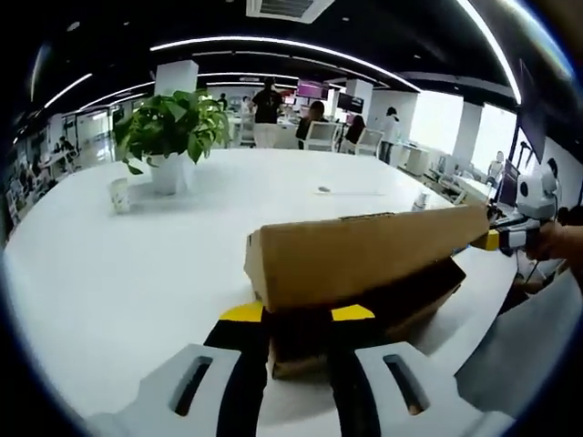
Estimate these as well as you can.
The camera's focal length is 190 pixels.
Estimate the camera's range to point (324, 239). 9.3 centimeters.
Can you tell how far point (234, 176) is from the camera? 63.6 centimeters.
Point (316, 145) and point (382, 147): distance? 150.4 centimeters.
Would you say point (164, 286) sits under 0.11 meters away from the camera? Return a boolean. False
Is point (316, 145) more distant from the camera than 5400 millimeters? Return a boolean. False
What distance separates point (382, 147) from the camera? 330.5 centimeters.
